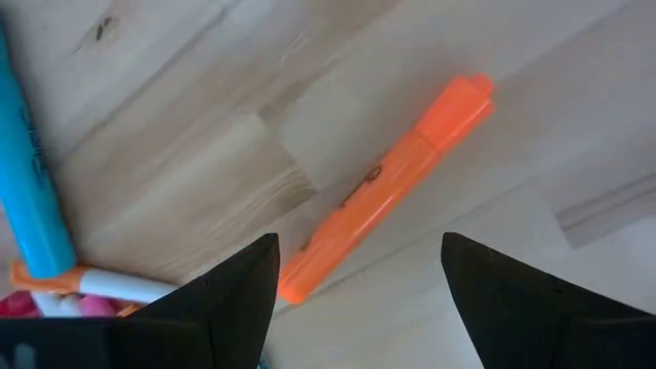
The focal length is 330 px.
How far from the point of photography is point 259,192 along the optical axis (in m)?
0.15

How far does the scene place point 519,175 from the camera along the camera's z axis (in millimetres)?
138

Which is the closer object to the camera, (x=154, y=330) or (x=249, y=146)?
(x=154, y=330)

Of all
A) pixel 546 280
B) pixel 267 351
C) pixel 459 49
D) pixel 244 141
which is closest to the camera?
pixel 546 280

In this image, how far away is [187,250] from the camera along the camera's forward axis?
16.8 cm

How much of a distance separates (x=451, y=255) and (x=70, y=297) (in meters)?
0.20

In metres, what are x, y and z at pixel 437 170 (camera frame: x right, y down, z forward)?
(0.046, -0.006, 0.140)

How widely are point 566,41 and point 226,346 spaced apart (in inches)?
5.62

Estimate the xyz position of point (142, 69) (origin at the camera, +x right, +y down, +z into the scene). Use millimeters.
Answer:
(-75, -47, 133)

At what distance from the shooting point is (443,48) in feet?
0.40

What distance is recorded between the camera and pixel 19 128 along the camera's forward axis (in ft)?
0.44

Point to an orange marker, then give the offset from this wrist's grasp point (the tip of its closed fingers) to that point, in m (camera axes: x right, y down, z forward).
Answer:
(384, 190), offset (0.011, -0.017, 0.021)

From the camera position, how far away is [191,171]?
0.492 ft

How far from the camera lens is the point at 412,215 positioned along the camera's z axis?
150 millimetres

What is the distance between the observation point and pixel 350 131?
5.38 inches

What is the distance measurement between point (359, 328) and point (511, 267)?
12.0 centimetres

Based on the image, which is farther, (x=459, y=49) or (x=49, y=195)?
(x=49, y=195)

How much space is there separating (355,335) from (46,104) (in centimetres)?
18.4
